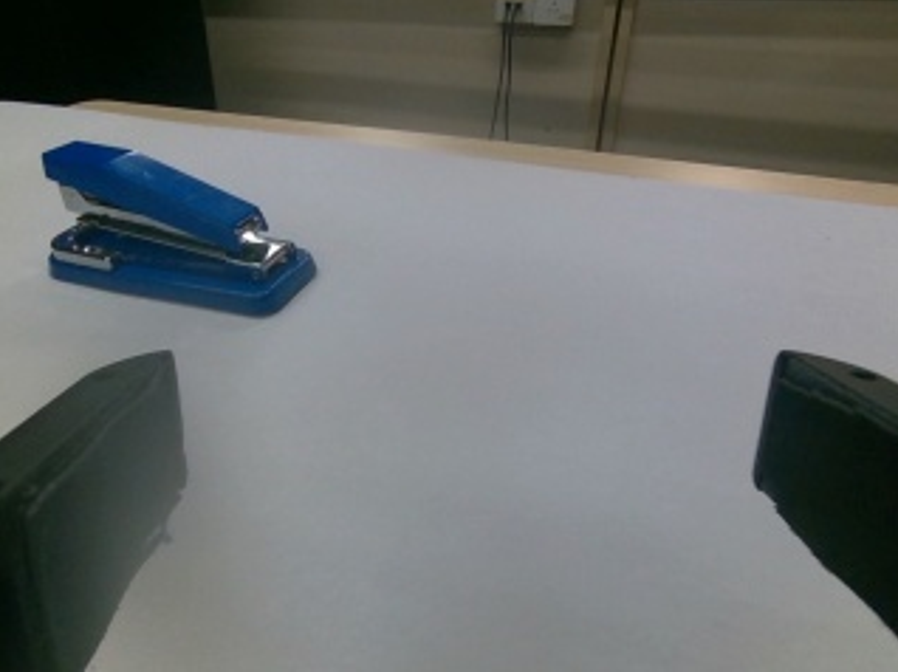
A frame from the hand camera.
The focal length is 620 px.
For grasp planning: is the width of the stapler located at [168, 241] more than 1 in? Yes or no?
Yes
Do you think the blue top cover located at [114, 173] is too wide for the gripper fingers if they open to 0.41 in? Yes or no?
Yes
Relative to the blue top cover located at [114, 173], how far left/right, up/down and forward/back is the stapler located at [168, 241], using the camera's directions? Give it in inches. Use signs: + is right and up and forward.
(+0.9, -1.2, +0.3)
